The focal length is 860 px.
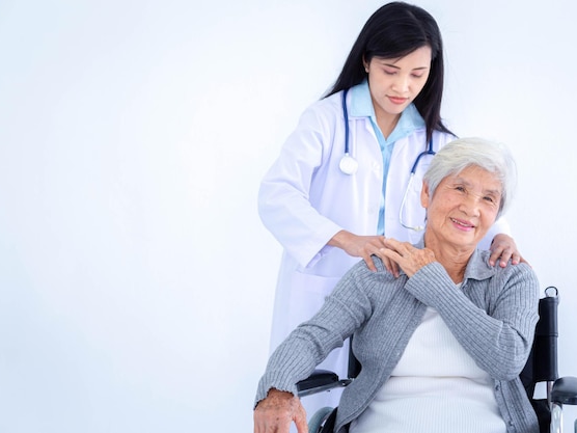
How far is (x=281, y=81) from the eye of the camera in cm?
300

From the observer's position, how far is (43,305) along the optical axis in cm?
318

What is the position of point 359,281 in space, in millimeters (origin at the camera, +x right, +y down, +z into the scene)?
(154, 142, 1855)

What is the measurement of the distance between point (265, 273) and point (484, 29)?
112cm

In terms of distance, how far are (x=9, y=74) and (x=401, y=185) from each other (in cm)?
173

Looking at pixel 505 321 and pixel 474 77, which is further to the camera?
pixel 474 77

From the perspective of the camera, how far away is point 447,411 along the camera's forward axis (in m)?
1.72

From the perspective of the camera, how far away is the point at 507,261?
187 cm

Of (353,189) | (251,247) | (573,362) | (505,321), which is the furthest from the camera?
(251,247)

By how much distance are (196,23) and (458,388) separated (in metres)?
1.79

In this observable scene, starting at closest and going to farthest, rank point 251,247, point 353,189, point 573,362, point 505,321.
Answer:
point 505,321 → point 353,189 → point 573,362 → point 251,247

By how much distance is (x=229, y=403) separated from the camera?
314 centimetres

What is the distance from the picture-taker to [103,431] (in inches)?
125

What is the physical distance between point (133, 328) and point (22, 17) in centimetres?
122

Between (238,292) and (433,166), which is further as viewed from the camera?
(238,292)

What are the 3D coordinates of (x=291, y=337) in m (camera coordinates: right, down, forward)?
(0.01, 0.25, 1.75)

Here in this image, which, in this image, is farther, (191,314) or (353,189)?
(191,314)

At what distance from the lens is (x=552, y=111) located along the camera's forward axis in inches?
102

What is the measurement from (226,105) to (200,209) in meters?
0.38

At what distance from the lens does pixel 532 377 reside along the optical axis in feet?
6.14

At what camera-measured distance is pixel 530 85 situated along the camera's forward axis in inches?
104

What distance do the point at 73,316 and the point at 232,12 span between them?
4.10 feet

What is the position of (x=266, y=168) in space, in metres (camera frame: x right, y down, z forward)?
(-0.08, -0.17, 3.03)
